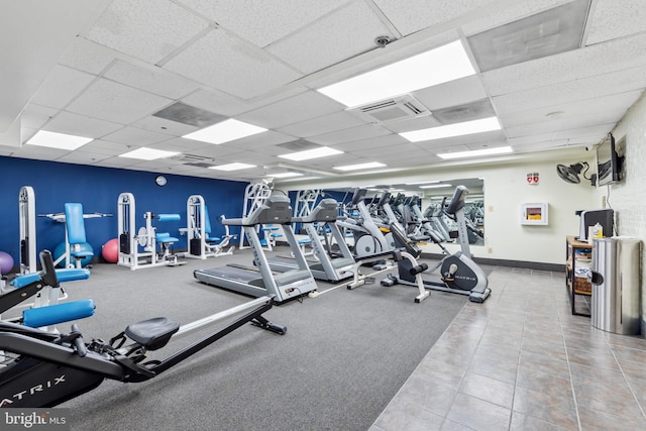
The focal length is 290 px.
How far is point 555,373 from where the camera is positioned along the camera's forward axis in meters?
2.10

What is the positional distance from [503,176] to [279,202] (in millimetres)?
5139

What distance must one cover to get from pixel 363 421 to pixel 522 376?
1.28 metres

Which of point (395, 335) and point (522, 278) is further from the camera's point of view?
point (522, 278)

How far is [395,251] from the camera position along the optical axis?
14.0ft

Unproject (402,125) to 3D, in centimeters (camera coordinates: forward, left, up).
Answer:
(393, -109, 123)

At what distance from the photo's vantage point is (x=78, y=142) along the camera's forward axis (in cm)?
473

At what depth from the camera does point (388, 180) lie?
8.05 m

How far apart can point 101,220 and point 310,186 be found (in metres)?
5.86

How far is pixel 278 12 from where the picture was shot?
1.67 metres

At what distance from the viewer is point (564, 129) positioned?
4043 mm

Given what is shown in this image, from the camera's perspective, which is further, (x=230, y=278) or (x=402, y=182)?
(x=402, y=182)

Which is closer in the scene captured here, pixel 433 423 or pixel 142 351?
pixel 433 423

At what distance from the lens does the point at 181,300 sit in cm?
398

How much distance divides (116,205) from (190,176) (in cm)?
216

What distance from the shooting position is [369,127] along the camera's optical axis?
13.3ft

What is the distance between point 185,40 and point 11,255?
6898 millimetres

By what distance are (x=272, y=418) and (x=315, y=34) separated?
2394 mm

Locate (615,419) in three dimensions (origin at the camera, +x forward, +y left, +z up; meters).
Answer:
(1.65, -1.68, -1.17)

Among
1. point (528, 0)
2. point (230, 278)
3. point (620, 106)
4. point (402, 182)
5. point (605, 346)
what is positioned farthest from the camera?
point (402, 182)

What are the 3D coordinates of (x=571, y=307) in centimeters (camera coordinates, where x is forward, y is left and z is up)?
(340, -295, -109)

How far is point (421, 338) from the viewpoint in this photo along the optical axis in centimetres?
272

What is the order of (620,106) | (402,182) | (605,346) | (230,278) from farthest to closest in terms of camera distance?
(402,182) > (230,278) > (620,106) > (605,346)
